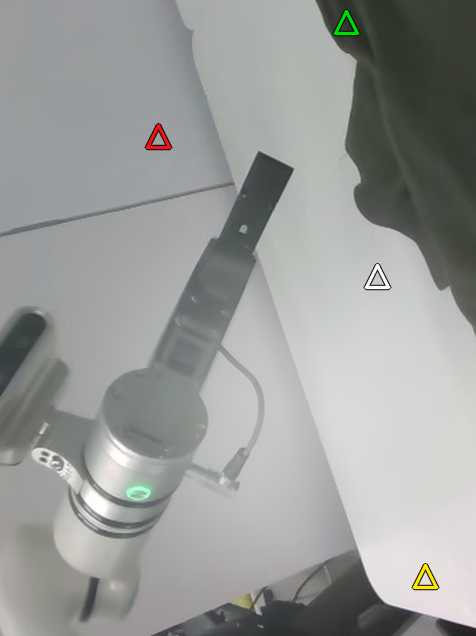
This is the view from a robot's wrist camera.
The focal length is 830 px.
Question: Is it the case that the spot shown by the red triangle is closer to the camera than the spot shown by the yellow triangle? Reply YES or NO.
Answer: NO

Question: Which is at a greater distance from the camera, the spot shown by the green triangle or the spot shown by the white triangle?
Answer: The spot shown by the white triangle

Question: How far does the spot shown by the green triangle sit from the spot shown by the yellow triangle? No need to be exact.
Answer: About 449 millimeters

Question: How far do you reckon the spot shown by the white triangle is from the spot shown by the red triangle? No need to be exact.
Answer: About 349 millimeters

